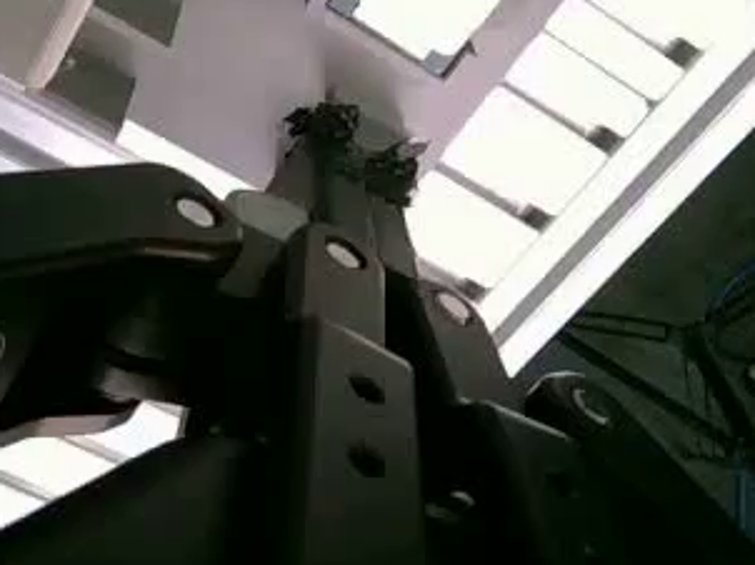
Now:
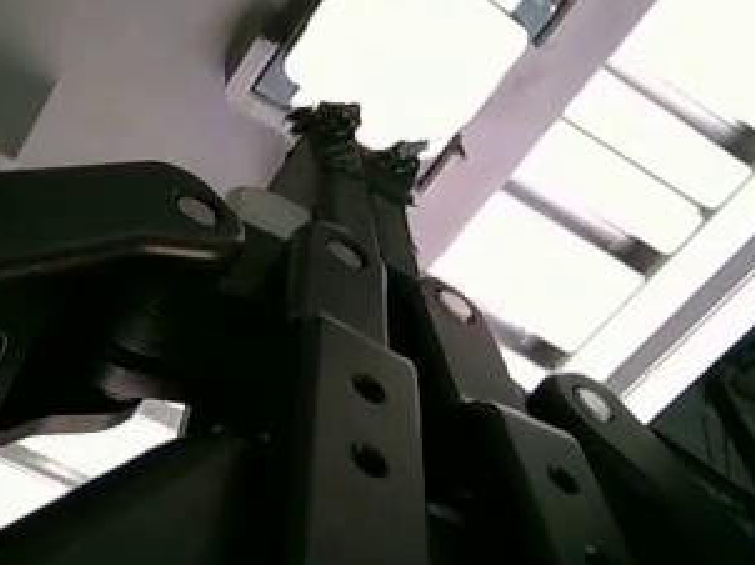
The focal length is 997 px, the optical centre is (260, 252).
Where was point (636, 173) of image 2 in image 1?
[599, 73]
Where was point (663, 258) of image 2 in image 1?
[621, 140]
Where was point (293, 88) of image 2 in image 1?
[355, 3]
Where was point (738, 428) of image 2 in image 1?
[718, 381]
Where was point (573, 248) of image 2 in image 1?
[554, 132]
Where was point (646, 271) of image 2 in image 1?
[609, 150]
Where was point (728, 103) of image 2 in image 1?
[664, 21]
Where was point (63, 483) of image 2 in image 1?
hidden
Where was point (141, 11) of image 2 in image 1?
out of view
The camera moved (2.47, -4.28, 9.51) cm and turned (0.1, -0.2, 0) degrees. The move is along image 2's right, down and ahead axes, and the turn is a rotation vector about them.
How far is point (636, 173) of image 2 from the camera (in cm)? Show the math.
In image 1: (599, 73)
Lens distortion: small
With the camera's turn undone = (599, 73) rotated by (-0.1, 0.2, 0) degrees = (603, 75)
Disparity in y = 75 - 173 = -98 px
Pixels from centre = 75 - 252 = -177 px
Depth = (focal length * move down - pixels from centre * move ahead) / disparity = (997 * (-4.28) - (-177) * 9.51) / (-98) = (-4267.16 - (-1683.27)) / (-98) = -2583.89 / (-98) = 26.4 cm
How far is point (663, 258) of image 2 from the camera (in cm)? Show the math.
In image 1: (621, 140)
Lens distortion: small
With the camera's turn undone = (621, 140) rotated by (-0.1, 0.2, 0) degrees = (625, 142)
Disparity in y = 142 - 258 = -116 px
Pixels from centre = 142 - 252 = -110 px
Depth = (focal length * move down - pixels from centre * move ahead) / disparity = (997 * (-4.28) - (-110) * 9.51) / (-116) = (-4267.16 - (-1046.1)) / (-116) = -3221.06 / (-116) = 27.8 cm
